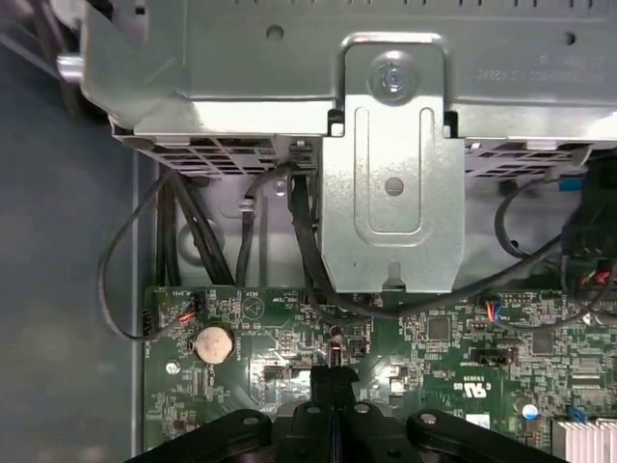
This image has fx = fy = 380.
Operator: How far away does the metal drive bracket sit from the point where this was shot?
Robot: 12.8 centimetres
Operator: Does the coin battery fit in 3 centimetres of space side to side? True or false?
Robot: true
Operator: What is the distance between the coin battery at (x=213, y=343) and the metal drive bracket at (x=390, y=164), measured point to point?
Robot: 13.5 centimetres
